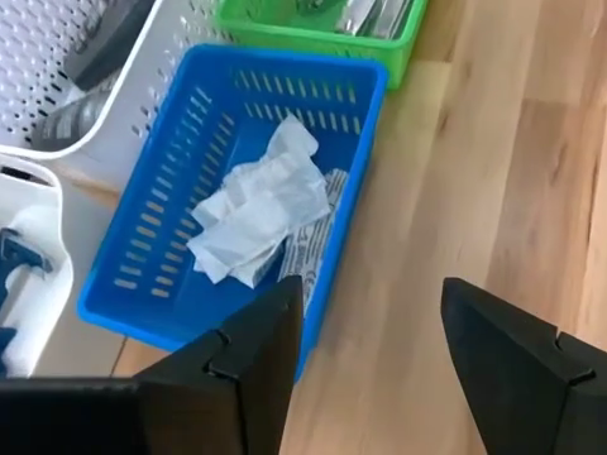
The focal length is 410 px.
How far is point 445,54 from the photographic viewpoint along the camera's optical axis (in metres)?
0.249

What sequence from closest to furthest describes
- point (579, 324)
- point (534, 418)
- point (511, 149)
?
1. point (534, 418)
2. point (579, 324)
3. point (511, 149)

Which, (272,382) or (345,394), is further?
(345,394)

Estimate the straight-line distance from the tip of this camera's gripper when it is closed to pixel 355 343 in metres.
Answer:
0.110

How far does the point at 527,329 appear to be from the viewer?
0.072m

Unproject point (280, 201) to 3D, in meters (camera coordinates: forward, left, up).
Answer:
(0.221, 0.012, 0.014)

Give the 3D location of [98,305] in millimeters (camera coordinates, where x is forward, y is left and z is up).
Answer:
(199, 96, -37)

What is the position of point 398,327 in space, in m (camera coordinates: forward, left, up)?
(0.207, -0.049, -0.052)

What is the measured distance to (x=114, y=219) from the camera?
0.204 m

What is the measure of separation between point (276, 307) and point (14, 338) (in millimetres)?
251

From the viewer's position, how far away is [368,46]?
0.647 feet

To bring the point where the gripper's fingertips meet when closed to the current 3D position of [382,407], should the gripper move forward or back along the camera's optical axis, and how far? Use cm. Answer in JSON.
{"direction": "forward", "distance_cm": 8.9}

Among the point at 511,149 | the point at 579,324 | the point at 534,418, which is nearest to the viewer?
the point at 534,418

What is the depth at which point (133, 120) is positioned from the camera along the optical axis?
8.08 inches

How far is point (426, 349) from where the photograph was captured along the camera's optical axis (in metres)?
0.200

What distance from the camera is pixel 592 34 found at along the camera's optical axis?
22.6 cm

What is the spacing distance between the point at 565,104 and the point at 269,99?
0.168 metres

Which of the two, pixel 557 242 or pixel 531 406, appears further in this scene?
pixel 557 242

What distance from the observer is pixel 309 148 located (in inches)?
9.15

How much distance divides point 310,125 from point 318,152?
0.017 m

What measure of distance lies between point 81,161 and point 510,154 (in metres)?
0.216

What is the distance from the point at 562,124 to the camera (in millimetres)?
215

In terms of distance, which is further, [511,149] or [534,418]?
[511,149]

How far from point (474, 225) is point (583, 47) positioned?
0.127 meters

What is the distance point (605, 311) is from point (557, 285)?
0.024 meters

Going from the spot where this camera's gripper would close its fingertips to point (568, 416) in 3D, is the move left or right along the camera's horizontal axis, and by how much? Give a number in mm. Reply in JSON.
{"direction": "right", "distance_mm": 19}

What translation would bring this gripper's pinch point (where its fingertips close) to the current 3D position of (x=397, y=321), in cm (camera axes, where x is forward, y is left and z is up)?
(10.0, -3.0, -2.9)
